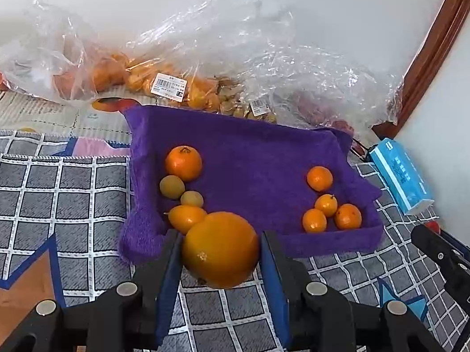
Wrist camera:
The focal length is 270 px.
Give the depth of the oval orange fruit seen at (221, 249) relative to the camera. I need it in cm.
10.6 cm
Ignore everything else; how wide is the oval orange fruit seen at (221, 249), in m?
0.032 m
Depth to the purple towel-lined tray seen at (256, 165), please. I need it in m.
0.391 m
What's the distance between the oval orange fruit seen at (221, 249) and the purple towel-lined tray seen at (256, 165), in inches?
11.5 in
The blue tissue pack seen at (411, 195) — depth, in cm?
41.6 cm
